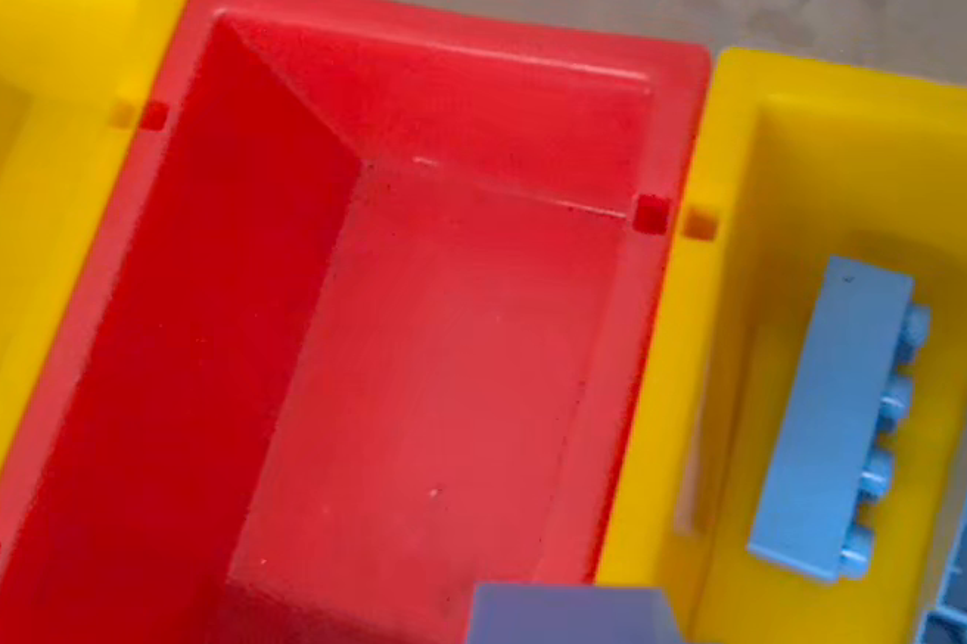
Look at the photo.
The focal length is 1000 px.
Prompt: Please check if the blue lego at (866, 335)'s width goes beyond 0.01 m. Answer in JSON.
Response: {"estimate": true}

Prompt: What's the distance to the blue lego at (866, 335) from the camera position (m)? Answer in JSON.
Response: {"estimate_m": 0.214}

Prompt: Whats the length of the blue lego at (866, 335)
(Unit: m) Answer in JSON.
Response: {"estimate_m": 0.062}

